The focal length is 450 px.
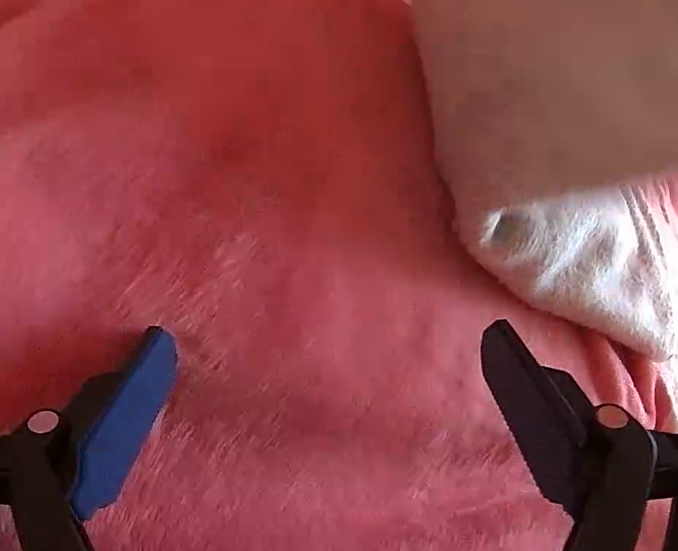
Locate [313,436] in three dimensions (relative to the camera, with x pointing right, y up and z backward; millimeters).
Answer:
(-8, -52, -137)

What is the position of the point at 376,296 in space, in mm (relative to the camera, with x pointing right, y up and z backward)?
(14, -8, -175)

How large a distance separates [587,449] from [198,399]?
10.0 centimetres

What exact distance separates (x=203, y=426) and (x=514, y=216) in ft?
0.532

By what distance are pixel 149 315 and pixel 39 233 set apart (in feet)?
0.136

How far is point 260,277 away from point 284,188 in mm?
37

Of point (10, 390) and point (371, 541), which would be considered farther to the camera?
point (371, 541)

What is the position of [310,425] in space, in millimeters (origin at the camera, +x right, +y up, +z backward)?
(-9, -48, -138)

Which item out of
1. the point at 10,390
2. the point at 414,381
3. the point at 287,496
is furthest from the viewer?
the point at 414,381

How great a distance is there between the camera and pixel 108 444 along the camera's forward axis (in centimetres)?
7.5

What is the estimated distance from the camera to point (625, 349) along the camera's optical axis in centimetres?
27.6

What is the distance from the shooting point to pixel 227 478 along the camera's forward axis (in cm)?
11.6

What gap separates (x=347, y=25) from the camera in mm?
246

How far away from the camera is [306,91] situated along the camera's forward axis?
0.193 m

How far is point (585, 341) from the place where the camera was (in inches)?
10.06

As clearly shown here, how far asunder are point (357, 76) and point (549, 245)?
0.136 meters

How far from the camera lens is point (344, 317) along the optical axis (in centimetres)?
16.3

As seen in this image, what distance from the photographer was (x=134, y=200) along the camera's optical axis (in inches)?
5.22

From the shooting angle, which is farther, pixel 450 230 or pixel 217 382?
pixel 450 230

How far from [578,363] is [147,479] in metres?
0.243

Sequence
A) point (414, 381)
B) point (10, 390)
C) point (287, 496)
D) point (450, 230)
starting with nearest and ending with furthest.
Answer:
1. point (10, 390)
2. point (287, 496)
3. point (414, 381)
4. point (450, 230)

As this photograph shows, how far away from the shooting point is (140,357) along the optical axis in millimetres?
97

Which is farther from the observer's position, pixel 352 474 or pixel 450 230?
pixel 450 230
